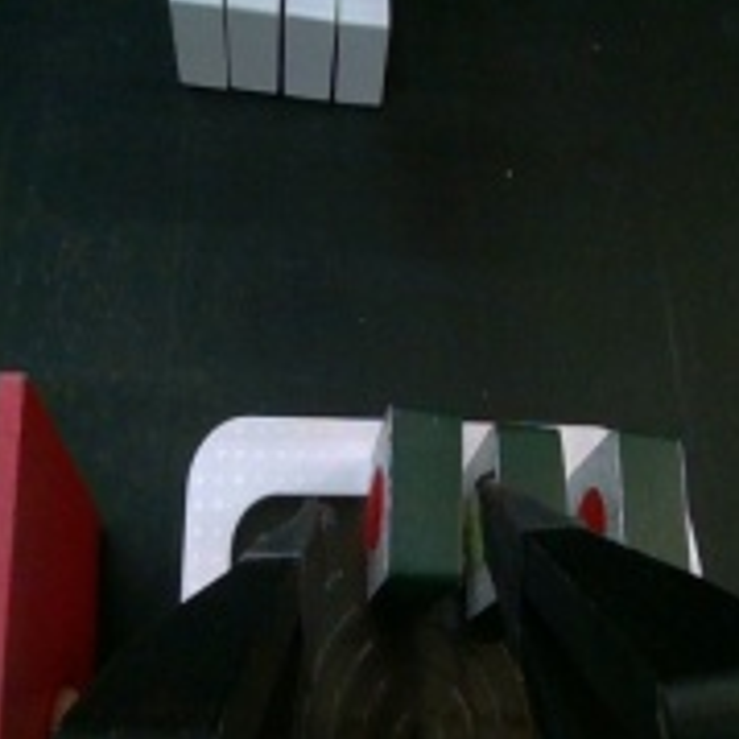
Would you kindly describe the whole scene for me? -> A dark gripper reaches in from the bottom of the view, close to some green and white blocks with coloured markings, which are near a white frame-like item with rounded corners. A red object stands at the left edge, and a row of pale blocks sits near the top. Everything is set against a dark surface.
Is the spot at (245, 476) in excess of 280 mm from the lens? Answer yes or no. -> No
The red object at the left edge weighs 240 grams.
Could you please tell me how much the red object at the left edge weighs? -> 240 grams
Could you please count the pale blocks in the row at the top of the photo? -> There are four pale blocks in the row.
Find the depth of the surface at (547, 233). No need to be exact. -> About 303 mm
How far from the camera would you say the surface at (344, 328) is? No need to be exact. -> About 273 mm
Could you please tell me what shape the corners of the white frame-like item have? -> Rounded corners
